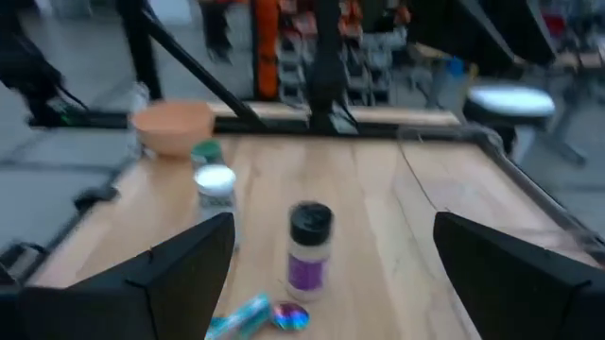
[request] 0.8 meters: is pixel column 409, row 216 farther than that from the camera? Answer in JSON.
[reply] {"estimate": false}
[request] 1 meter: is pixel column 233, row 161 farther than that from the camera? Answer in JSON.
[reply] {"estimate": false}
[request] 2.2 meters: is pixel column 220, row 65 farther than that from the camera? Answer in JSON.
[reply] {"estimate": true}
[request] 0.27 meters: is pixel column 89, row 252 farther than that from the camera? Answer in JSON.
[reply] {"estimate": true}
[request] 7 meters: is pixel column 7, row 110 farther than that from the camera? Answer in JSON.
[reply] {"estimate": false}
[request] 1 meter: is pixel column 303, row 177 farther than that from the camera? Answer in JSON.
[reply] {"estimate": false}
